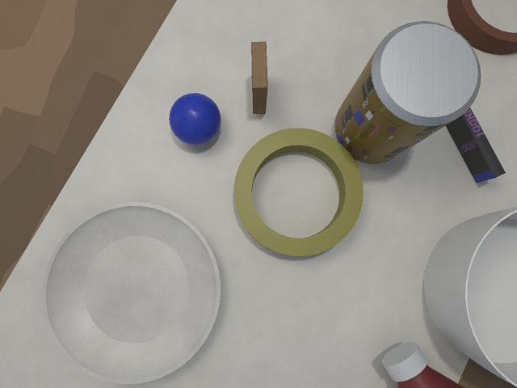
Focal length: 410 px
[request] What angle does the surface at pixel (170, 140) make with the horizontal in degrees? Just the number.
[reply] 0
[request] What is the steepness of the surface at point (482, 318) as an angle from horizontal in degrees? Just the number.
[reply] 0
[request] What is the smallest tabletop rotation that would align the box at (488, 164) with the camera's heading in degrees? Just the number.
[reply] 29
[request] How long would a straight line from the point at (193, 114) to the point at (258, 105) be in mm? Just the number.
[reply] 57
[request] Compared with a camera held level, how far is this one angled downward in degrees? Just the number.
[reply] 83
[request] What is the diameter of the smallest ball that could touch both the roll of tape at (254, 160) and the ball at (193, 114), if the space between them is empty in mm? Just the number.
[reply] 30
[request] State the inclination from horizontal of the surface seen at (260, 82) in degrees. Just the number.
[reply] 2
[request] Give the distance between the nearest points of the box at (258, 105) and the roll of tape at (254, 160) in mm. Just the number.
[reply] 24
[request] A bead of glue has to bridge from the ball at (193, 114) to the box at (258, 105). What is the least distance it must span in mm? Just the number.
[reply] 28
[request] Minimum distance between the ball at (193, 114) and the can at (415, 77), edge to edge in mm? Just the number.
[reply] 98
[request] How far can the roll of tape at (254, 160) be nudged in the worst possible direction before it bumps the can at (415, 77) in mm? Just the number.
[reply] 5
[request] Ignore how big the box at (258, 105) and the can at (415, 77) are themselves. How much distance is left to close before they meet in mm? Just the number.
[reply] 61
